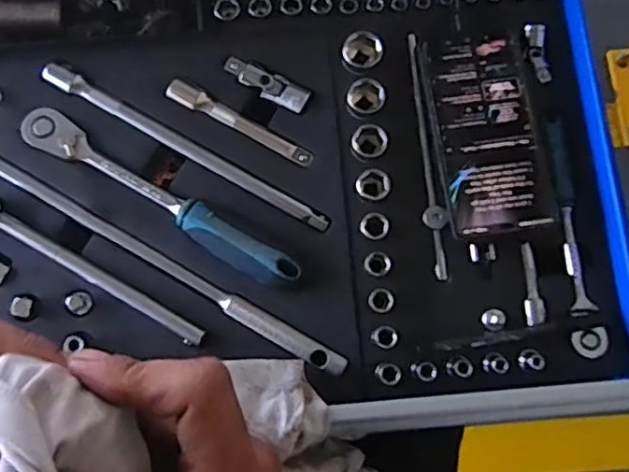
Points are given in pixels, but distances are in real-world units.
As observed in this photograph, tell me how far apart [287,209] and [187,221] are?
75 millimetres

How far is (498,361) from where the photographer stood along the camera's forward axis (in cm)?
45.8

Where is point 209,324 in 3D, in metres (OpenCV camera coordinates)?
(-0.076, 0.065, 0.460)

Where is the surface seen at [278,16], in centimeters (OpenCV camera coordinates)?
(-2.8, -17.6, 50.2)

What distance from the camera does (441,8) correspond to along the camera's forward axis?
1.671ft

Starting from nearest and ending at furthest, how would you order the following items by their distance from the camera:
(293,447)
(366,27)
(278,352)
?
(293,447) → (278,352) → (366,27)

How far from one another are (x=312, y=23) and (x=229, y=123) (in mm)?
105

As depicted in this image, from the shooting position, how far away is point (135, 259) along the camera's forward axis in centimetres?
47.0

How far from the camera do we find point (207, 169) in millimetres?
487

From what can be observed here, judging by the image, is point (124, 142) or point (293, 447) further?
point (124, 142)

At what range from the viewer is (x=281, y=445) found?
0.404m

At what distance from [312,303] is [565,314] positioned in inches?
7.17

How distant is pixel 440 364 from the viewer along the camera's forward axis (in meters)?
0.456

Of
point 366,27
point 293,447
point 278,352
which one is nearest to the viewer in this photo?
point 293,447

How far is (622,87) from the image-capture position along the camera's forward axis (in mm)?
1455

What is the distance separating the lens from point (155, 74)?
0.500 m

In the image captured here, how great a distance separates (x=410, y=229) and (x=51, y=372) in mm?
308

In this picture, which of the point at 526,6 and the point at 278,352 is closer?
the point at 278,352

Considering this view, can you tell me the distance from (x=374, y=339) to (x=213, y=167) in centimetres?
17.8

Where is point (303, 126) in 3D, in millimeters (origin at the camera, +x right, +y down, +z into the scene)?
(-9, -85, 490)

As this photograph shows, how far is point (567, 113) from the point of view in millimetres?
498

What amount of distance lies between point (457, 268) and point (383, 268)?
5.6cm
